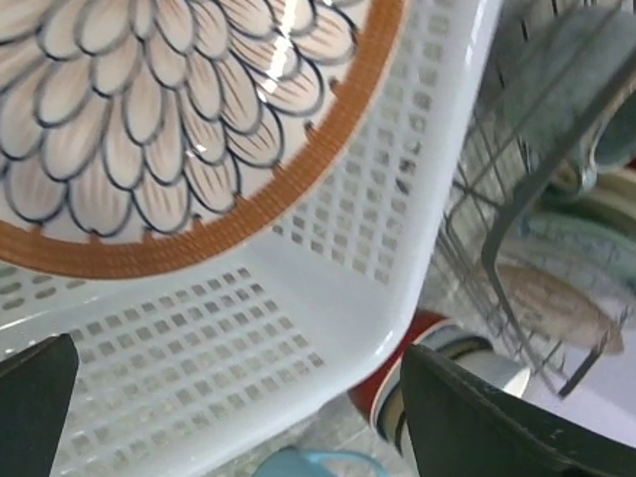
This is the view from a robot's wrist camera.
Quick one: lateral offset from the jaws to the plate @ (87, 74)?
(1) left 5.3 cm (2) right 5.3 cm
(1)
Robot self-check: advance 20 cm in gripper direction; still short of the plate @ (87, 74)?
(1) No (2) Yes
(1)
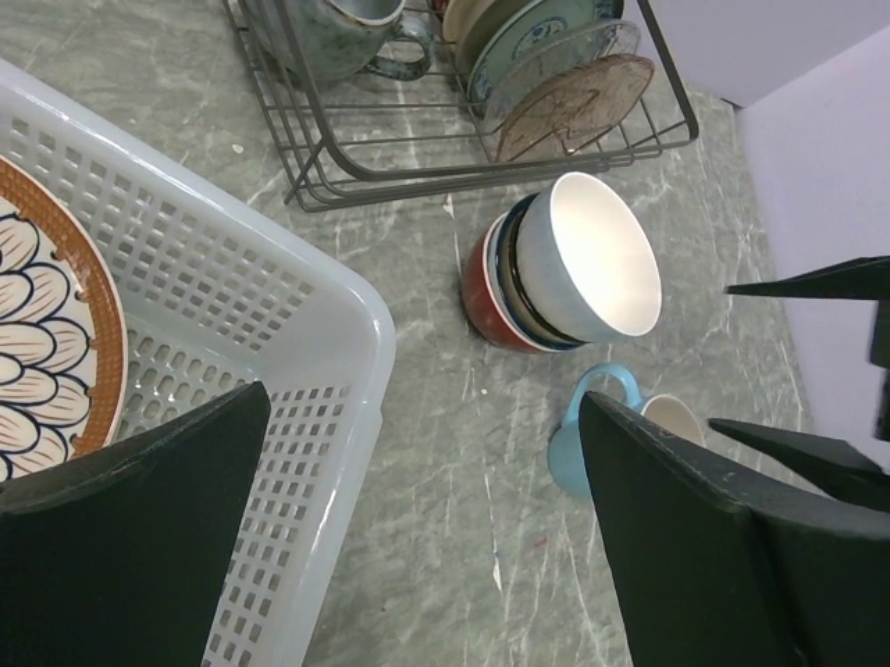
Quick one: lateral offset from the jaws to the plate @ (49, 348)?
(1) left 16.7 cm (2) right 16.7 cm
(1)
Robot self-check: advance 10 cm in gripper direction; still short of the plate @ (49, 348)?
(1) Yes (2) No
(2)
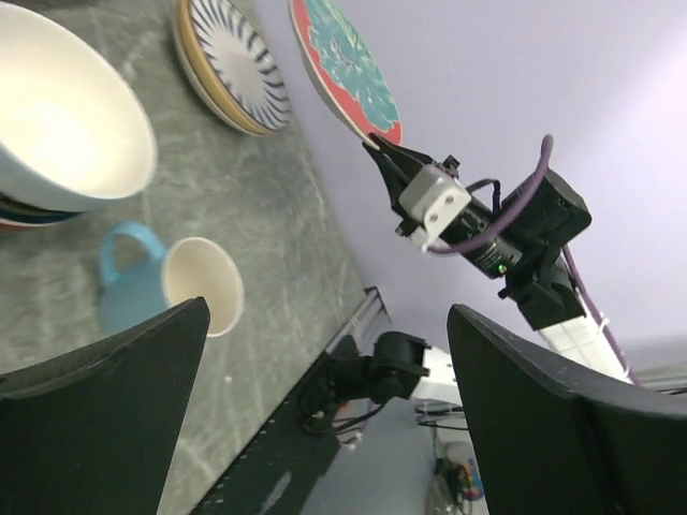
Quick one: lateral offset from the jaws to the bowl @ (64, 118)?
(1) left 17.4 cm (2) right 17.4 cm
(1)
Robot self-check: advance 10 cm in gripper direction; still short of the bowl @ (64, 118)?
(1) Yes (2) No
(1)
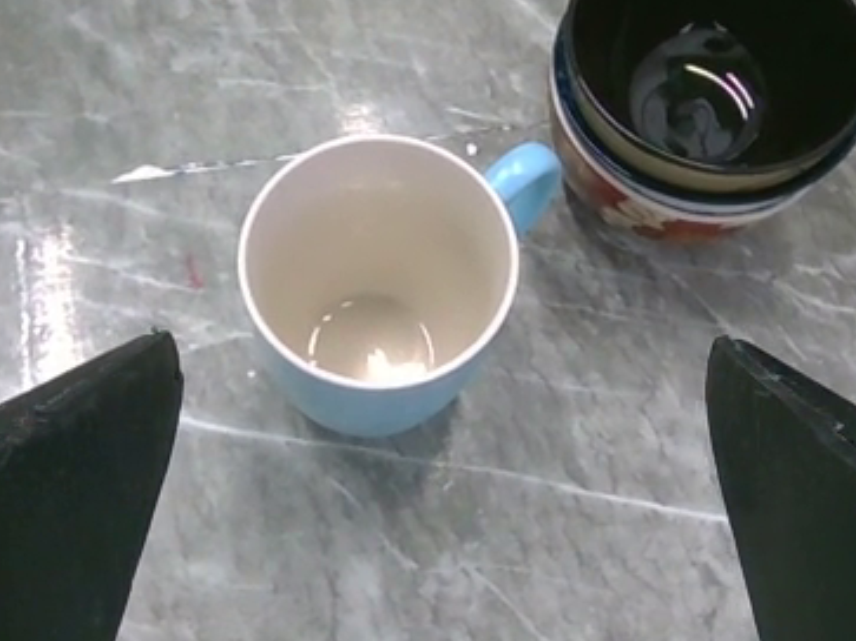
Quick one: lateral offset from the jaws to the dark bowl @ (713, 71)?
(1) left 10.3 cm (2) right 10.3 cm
(2)
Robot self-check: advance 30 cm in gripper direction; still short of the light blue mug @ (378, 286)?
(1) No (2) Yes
(1)
